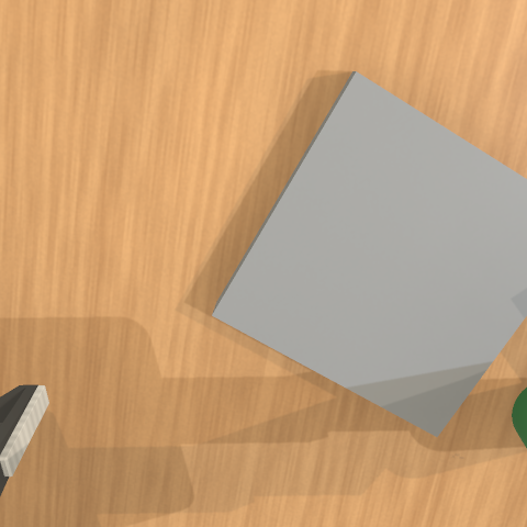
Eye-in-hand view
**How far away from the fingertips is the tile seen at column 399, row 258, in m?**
0.031m

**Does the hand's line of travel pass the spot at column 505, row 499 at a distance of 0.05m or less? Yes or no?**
no

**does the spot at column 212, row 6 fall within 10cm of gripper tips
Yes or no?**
yes

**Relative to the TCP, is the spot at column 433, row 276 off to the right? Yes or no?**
yes

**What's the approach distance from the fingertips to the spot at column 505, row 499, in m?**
0.008m

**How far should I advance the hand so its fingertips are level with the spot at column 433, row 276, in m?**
0.012m

